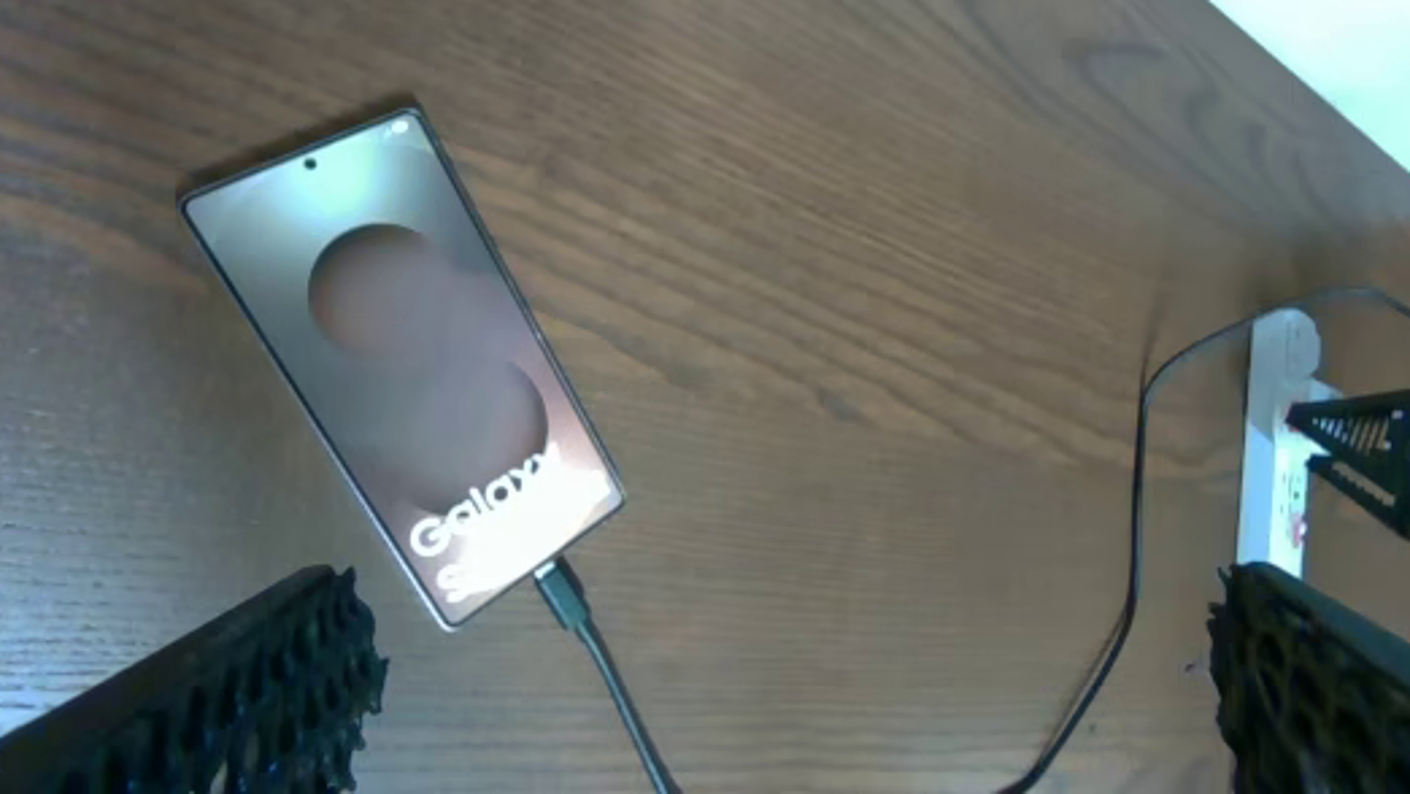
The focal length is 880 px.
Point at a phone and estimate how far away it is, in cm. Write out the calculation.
Position in the image: (338, 230)
Opposite edges: (295, 152), (547, 558)
Apparent size = sqrt((547 - 295)^2 + (558 - 152)^2) = 478 px
Actual size: about 16.1 cm
Distance from the camera = focal length * actual size / apparent size = 880 * 16.1 / 478 = 29.6 cm
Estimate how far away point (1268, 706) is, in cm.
8.5
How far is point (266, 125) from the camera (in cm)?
27.6
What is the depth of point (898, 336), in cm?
43.9
